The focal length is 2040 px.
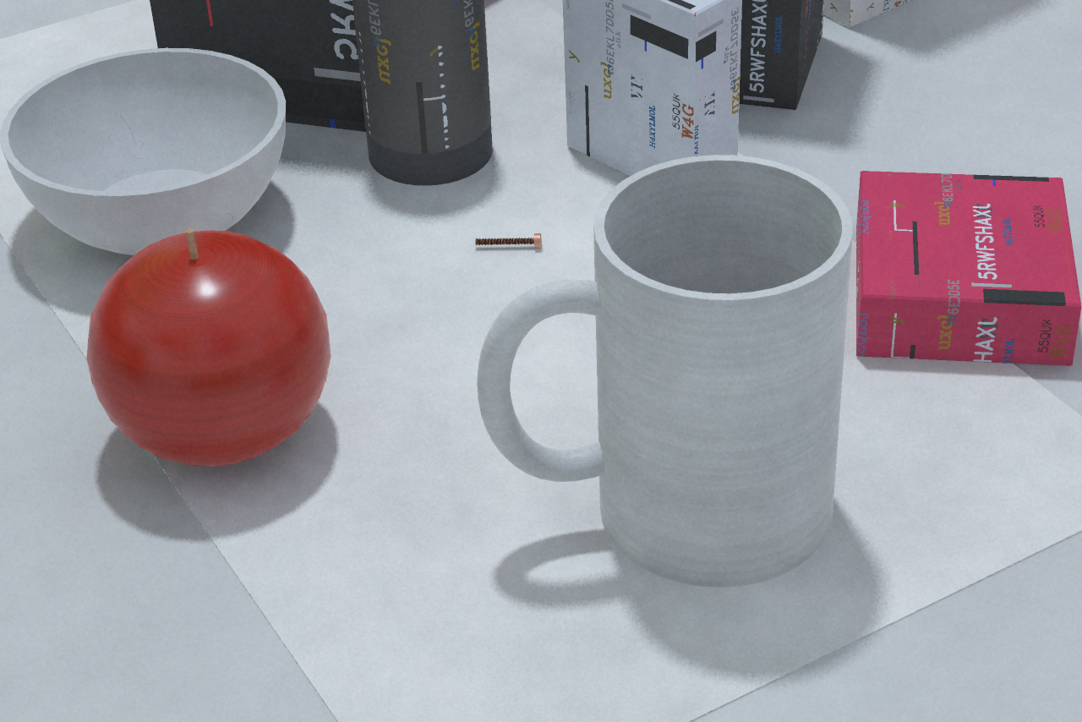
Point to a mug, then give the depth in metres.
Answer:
[702, 367], 0.568 metres

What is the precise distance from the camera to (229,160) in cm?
80.2

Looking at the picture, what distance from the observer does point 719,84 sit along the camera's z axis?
76.1 cm

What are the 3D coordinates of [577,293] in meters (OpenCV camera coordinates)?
(0.011, -0.019, 0.584)

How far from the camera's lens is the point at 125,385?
2.079 ft

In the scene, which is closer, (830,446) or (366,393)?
(830,446)

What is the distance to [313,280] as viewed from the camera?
754mm

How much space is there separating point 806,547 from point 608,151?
0.768 ft

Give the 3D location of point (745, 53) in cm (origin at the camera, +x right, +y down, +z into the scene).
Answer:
(8.3, -12.5, 82.7)

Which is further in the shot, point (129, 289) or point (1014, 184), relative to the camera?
point (1014, 184)

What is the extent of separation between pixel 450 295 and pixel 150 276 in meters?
0.14

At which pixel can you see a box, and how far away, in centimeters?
[965, 269], 70.0 centimeters

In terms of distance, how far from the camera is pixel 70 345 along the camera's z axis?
729 mm

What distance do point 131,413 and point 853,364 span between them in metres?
0.25

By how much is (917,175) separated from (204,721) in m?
0.33

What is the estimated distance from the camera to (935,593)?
24.19 inches

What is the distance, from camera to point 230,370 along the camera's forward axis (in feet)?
2.06

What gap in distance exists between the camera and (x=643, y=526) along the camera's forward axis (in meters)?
0.62

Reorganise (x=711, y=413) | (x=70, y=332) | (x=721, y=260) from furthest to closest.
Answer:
1. (x=70, y=332)
2. (x=721, y=260)
3. (x=711, y=413)
